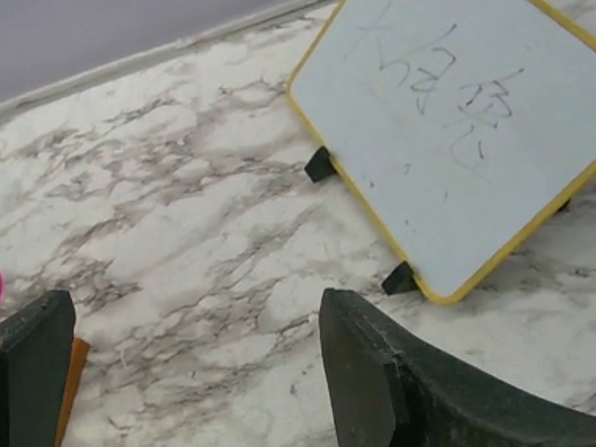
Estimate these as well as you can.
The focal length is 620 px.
Depth-wise, of the point at (21, 275) and the point at (447, 372), the nearer is the point at (447, 372).
The point at (554, 399) and the point at (330, 170) differ in depth, and the closer of them is the point at (554, 399).
The distance separating the point at (55, 49) and the point at (447, 372) is roughly 33.0 inches.
The depth of the point at (275, 247) is 23.7 inches.
The nearer to the camera, of the point at (438, 378) and the point at (55, 49), is the point at (438, 378).
